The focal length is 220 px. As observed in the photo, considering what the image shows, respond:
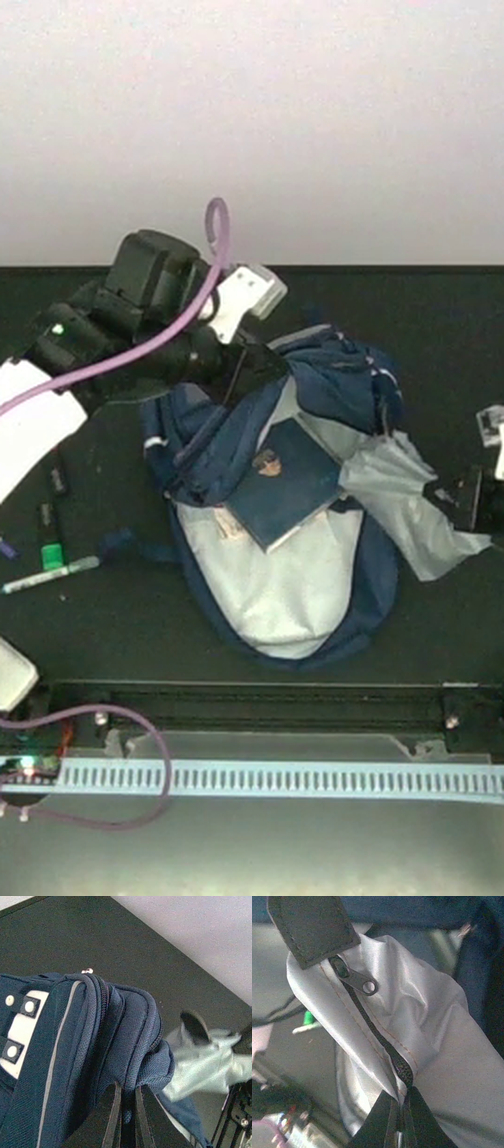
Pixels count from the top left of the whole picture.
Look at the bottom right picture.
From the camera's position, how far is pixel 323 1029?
53.7 cm

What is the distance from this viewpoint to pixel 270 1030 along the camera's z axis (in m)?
0.785

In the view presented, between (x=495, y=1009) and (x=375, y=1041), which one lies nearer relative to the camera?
(x=375, y=1041)

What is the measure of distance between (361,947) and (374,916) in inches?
3.82

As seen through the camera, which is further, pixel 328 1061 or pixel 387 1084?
pixel 328 1061

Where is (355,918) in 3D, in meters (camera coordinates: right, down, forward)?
(-0.018, -0.084, 0.180)

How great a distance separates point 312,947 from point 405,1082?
0.068 metres

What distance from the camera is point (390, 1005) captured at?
0.102m

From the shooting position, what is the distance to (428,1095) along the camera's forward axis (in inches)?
4.34

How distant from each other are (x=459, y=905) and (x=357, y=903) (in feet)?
0.330

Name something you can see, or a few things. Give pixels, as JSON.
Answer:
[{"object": "pouch", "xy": [454, 1053]}]

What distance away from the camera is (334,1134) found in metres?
0.445

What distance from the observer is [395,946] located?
10.5 centimetres

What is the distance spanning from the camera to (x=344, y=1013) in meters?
0.094

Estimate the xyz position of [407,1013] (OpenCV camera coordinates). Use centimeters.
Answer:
(1.4, -0.4, 10.1)

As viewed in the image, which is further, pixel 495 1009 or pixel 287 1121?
pixel 287 1121

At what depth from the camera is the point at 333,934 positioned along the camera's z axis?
0.097 m

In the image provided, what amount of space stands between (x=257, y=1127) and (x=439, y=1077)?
743 mm
